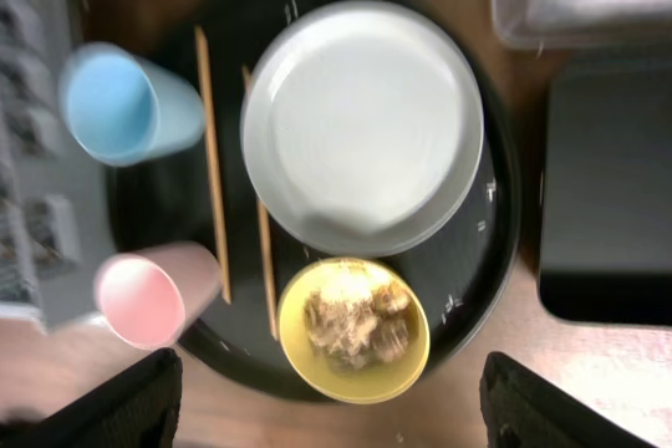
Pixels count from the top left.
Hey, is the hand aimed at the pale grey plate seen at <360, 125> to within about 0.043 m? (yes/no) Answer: Yes
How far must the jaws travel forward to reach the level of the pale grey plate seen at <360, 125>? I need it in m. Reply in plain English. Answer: 0.258 m from the fingertips.
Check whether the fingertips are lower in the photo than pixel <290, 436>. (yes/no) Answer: No.
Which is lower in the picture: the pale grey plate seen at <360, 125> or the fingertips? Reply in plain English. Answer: In the picture, the fingertips appear lower than the pale grey plate seen at <360, 125>.
